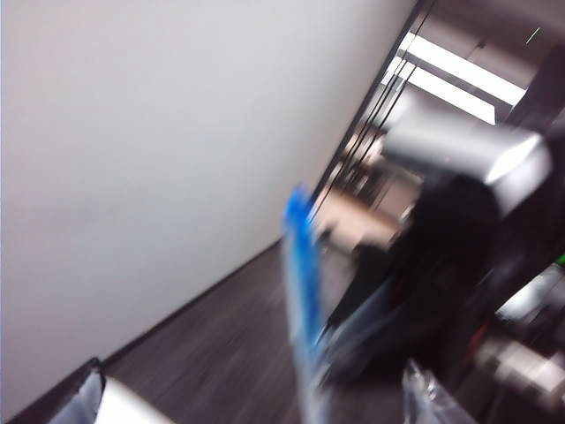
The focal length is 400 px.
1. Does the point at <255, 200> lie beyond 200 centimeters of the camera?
Nope.
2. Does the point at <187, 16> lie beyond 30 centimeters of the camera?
Yep.
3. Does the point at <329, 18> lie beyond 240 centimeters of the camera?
Nope.
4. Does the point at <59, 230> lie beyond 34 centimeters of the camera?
Yep.
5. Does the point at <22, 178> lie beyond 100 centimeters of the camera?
Nope.
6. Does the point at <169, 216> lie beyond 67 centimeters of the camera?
Yep.
